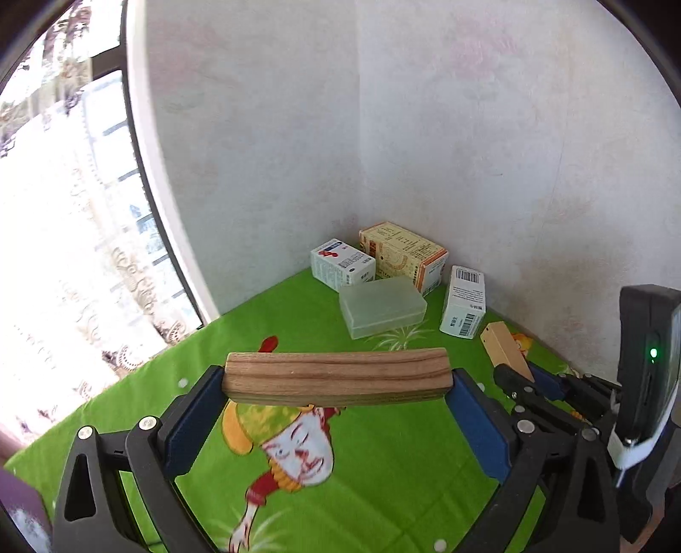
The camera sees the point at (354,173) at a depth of 12.7 in.
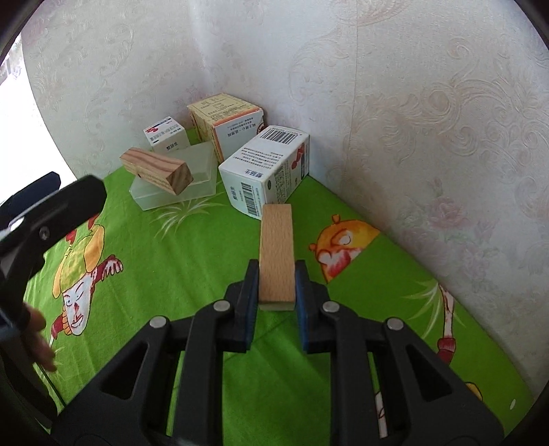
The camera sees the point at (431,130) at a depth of 3.5 in.
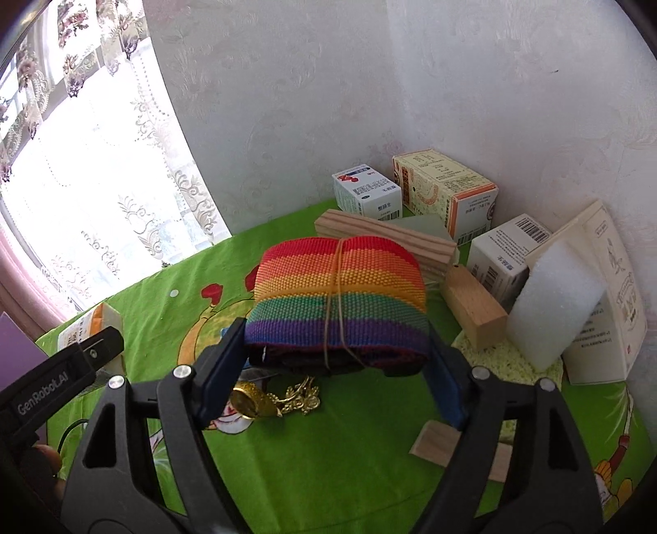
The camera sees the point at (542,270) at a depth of 3.3 in.
